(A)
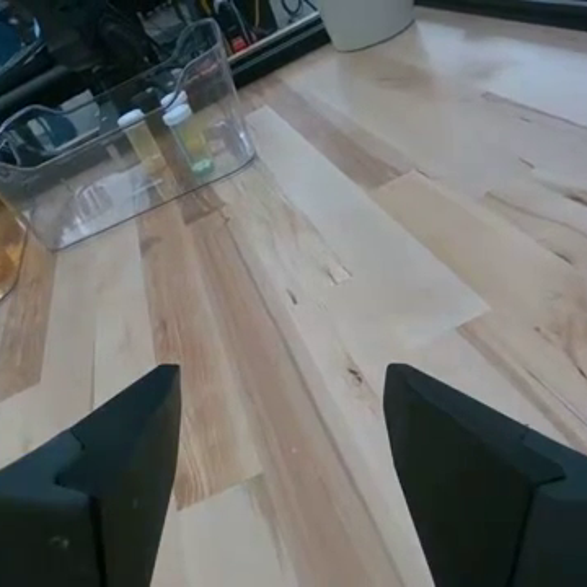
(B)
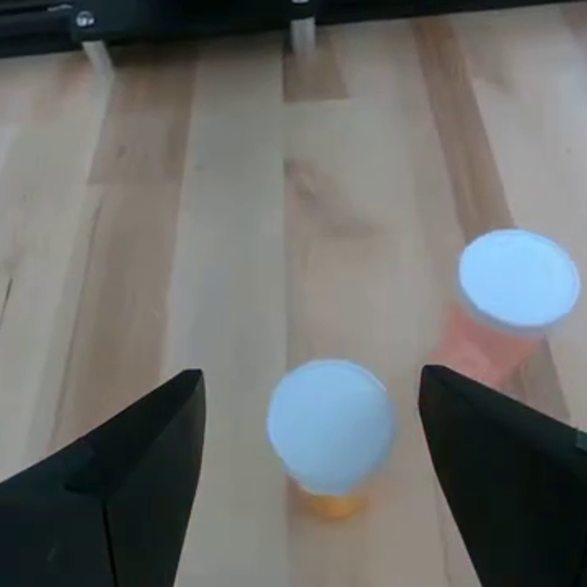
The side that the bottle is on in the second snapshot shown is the right.
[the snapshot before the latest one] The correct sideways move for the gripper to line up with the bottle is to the left.
